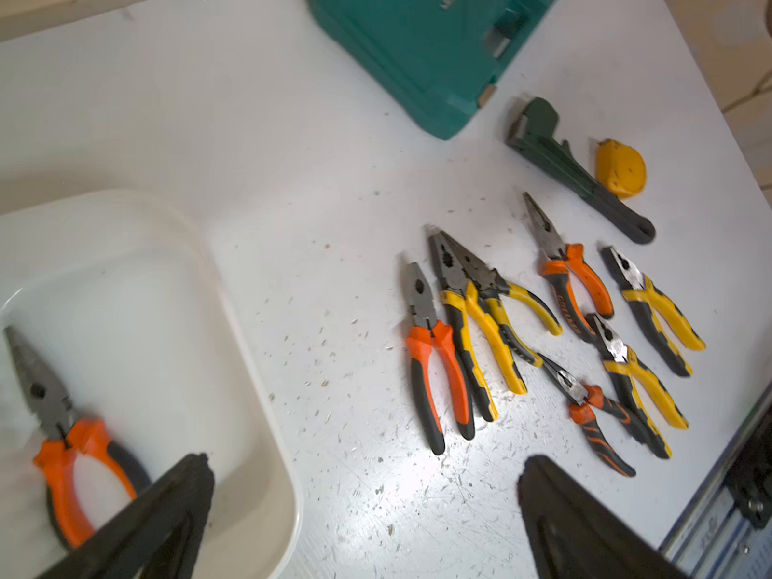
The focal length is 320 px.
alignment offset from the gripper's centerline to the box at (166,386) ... left 15.0 centimetres, then down 8.4 centimetres
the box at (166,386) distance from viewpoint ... 24.3 centimetres
